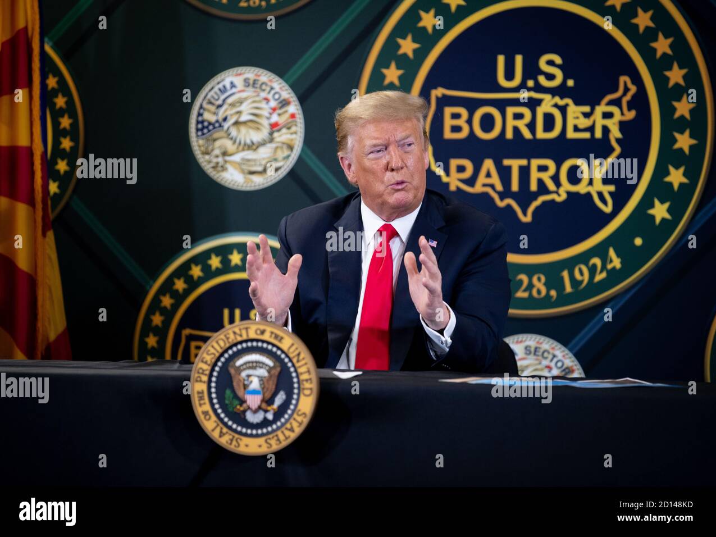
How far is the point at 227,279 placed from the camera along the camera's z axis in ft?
10.7

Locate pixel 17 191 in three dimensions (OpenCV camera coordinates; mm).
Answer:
(-1453, -329, 2824)

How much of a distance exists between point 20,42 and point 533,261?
8.15 feet

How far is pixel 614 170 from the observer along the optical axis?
10.3ft

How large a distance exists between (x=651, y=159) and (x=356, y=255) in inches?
74.0

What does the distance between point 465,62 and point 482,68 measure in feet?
0.28

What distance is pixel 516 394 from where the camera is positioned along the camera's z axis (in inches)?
42.8

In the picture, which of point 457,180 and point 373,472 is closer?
point 373,472

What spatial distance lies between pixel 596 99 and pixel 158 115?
211 centimetres

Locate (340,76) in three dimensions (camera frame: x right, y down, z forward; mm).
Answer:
(-85, -934, 3220)

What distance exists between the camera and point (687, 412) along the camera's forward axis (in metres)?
1.07

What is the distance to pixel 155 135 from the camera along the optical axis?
326 cm

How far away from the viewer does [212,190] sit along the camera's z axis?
10.7 feet

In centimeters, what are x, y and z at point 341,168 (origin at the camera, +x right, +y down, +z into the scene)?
(-8, -49, 324)

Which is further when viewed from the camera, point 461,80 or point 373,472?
point 461,80

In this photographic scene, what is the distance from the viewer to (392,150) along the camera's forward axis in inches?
77.8

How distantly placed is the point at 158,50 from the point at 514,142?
70.4 inches

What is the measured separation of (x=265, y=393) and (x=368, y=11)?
8.60 feet

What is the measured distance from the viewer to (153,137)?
3.26 metres

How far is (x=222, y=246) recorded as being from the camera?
10.7 feet

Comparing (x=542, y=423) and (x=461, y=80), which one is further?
(x=461, y=80)
